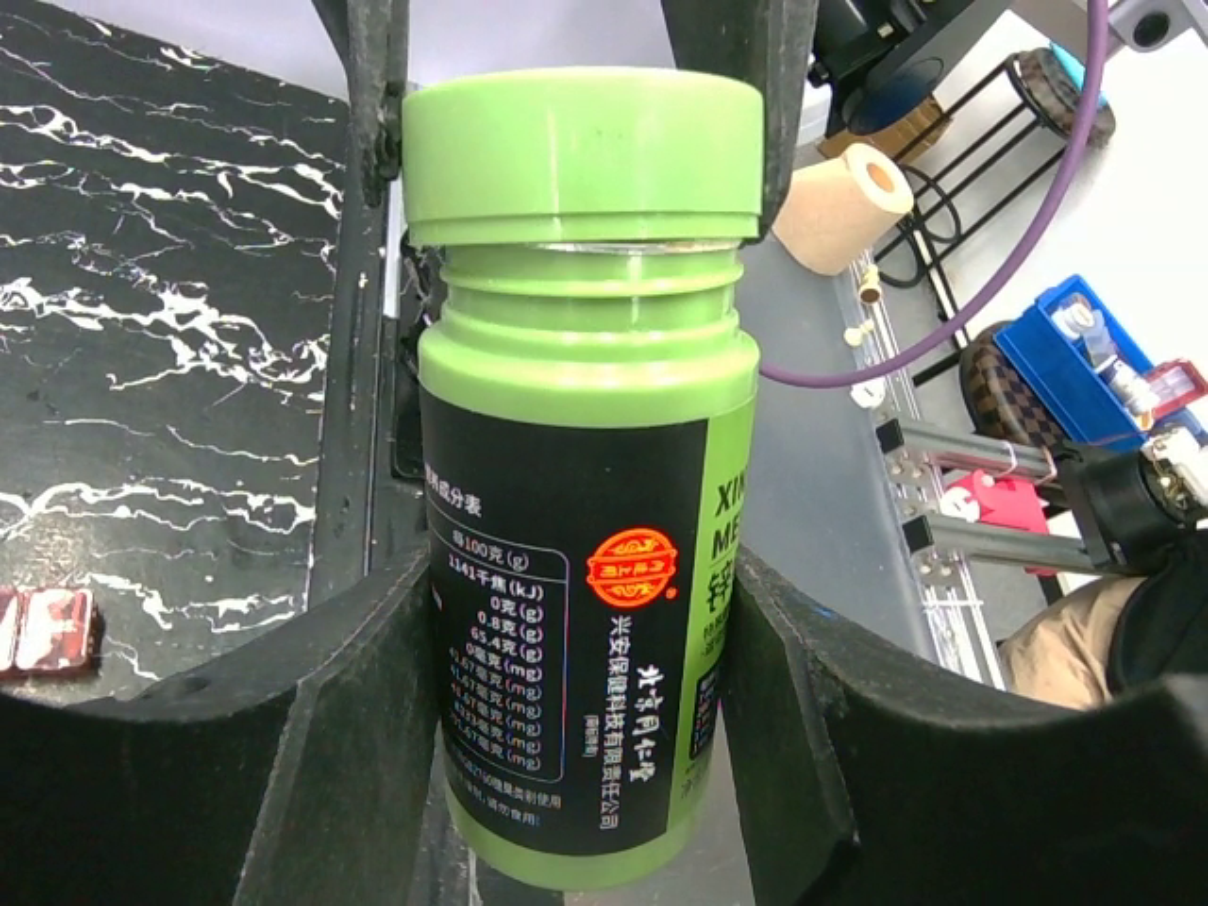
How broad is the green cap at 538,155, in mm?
18 mm.
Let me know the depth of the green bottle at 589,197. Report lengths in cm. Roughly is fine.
8 cm.
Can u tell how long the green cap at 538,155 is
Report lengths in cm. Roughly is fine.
4 cm.
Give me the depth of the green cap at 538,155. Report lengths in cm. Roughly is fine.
8 cm.
